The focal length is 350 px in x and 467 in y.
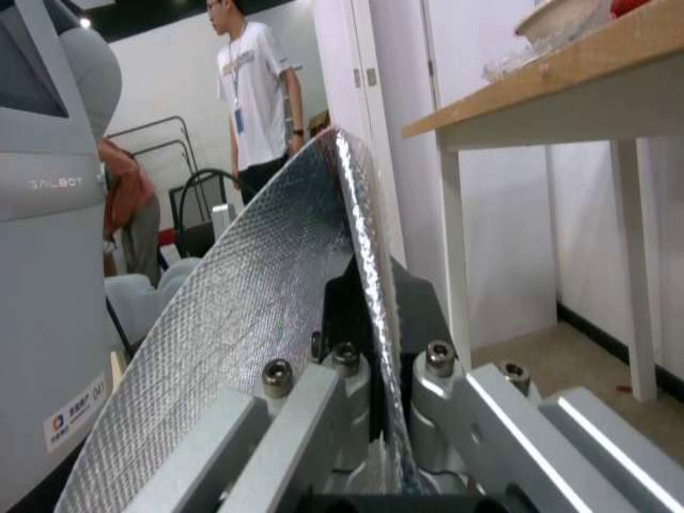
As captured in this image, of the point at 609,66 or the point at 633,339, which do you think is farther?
the point at 633,339

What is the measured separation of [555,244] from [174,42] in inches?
127.08

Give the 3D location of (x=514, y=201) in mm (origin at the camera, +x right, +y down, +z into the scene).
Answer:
(680, -163, 1360)

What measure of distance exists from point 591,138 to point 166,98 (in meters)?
3.45

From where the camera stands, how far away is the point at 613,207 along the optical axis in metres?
1.10

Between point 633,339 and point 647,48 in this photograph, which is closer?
point 647,48

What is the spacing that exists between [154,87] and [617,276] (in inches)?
136.43

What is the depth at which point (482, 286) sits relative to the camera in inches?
55.18

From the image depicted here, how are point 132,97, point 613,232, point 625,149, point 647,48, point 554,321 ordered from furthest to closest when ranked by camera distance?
1. point 132,97
2. point 554,321
3. point 613,232
4. point 625,149
5. point 647,48

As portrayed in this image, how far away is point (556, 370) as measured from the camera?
122.6 cm

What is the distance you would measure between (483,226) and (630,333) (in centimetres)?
53.2

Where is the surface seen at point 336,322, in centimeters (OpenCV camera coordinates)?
(-0.2, 1.6, 11.2)

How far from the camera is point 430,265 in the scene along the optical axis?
1.42m

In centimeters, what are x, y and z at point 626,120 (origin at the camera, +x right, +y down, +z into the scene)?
(25.5, -9.2, 30.7)

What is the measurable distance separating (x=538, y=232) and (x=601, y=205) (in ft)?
0.87

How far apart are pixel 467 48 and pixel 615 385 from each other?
98.5cm

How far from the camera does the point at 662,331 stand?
3.266 feet

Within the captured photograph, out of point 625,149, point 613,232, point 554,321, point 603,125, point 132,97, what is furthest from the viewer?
point 132,97

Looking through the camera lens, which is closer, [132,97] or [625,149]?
[625,149]

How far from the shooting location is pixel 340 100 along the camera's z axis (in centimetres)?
126.2

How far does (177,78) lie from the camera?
3.11 m

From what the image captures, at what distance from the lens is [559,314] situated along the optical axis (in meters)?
1.48

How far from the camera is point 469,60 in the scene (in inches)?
49.40
